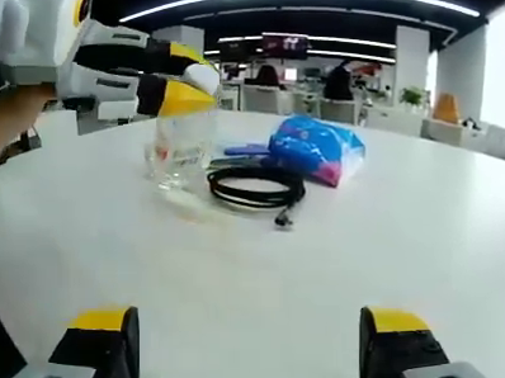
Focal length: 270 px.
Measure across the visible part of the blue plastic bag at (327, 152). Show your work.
Real size ≈ 14.9 cm
Endpoints: (275, 132), (358, 164)
Size in the image = √((358 - 275)² + (164 - 132)²) = 89 px
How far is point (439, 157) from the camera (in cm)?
66.7
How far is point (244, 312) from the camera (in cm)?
17.5
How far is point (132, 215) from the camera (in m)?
0.298
